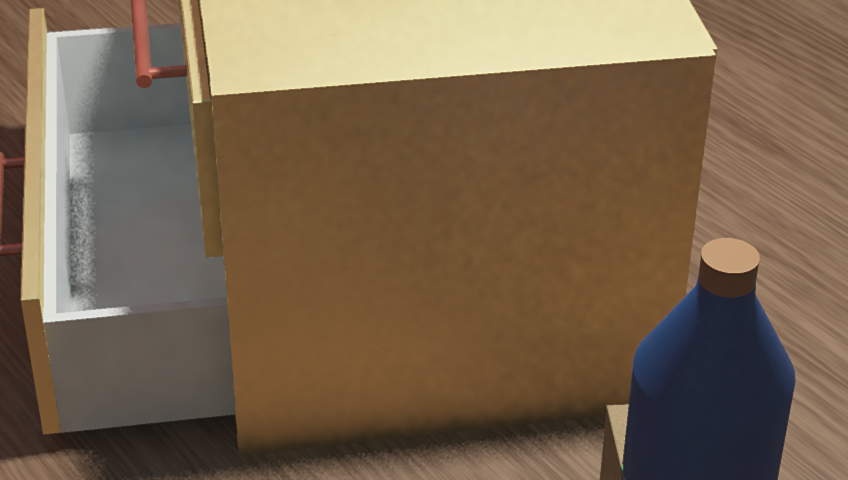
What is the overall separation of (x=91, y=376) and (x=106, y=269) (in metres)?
0.184

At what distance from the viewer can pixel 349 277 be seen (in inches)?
45.19

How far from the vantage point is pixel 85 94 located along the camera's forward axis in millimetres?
1495

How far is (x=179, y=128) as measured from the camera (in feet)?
5.002

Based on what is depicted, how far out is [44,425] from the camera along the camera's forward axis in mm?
1212

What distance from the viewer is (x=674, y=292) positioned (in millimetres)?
1203

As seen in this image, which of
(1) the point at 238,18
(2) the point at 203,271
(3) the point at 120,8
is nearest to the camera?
(1) the point at 238,18

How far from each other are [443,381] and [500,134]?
0.205 metres

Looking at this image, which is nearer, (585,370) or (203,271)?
(585,370)

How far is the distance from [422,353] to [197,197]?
12.88 inches

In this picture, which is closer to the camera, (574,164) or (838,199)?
(574,164)

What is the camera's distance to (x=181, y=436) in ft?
4.075

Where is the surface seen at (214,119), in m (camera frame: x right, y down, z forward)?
(-0.127, -0.073, 1.058)

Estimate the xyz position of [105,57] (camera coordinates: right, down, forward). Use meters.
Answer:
(-0.269, -0.154, 1.477)

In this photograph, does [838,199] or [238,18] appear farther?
[838,199]

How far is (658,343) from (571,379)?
0.303 meters

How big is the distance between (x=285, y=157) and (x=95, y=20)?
2.264 feet

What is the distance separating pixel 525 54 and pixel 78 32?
1.698 feet

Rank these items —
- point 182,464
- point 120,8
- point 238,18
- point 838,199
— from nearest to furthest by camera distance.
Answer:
point 238,18
point 182,464
point 838,199
point 120,8

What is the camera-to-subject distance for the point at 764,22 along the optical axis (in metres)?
1.718

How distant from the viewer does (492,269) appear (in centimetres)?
116.4

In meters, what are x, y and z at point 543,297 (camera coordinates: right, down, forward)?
(0.081, 0.039, 1.186)

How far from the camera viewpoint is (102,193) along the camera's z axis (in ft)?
4.743
